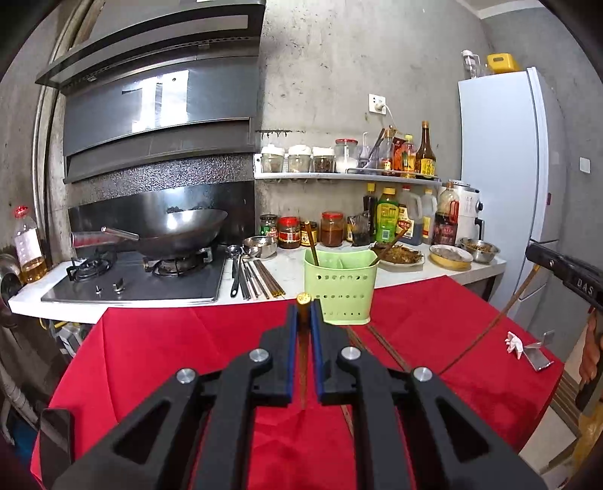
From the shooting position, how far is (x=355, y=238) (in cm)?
91.9

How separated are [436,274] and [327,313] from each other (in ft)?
1.470

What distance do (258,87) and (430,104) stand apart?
841 mm

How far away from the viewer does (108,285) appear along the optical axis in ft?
1.758

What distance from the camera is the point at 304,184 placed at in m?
0.895

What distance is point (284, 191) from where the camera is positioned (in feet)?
2.916

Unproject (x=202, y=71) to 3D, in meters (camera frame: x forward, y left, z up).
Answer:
(0.590, 0.358, 0.662)

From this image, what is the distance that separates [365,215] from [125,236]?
2.796ft

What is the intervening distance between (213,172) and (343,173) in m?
0.484

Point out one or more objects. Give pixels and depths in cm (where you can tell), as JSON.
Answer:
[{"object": "green perforated holder", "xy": [341, 290], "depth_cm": 42.8}, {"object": "red cloth", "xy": [170, 351], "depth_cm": 35.2}, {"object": "metal stand", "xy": [539, 354]}, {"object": "fridge", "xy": [501, 181]}, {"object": "brown chopstick", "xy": [303, 362]}]

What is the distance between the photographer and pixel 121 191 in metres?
0.725

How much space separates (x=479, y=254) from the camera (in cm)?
74.5

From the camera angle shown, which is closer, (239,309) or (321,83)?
(239,309)

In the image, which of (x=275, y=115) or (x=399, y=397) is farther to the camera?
(x=275, y=115)

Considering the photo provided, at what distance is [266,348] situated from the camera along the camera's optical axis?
0.284ft

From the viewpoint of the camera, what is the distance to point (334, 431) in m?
0.232

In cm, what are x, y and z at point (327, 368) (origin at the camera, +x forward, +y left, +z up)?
(7.4, -0.9, -4.0)

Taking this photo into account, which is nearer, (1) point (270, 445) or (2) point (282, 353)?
(2) point (282, 353)
